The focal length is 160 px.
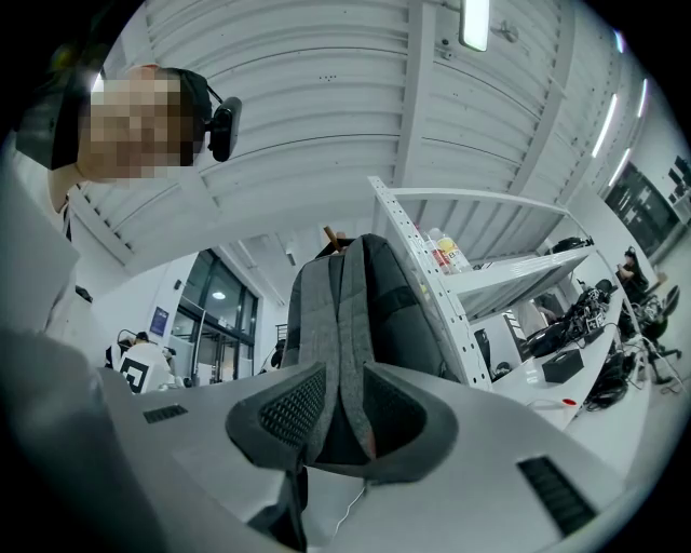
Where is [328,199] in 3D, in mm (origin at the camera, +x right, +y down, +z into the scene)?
(-150, -680, 1358)

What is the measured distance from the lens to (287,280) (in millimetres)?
4577

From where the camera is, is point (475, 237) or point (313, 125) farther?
point (313, 125)

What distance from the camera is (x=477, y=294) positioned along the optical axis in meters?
0.360

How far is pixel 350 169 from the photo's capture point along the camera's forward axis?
133.4 cm

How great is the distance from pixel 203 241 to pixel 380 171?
187.4cm

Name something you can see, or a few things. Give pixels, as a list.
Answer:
- shoulder strap [344, 355]

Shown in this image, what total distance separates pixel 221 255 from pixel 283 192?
3144mm

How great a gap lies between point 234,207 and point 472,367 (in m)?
1.917

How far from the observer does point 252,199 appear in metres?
1.364

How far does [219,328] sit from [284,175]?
4053 millimetres

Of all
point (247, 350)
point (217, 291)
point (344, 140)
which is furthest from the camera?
point (247, 350)

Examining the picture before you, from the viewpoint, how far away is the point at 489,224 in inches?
30.35

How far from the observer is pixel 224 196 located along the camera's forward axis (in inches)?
49.00

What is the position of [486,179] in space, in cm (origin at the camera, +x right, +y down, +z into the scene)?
(177.3, -121.9, 150.4)

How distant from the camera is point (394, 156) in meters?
1.270

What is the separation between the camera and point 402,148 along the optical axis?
1.149 m

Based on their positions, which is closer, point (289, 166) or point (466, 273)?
point (466, 273)
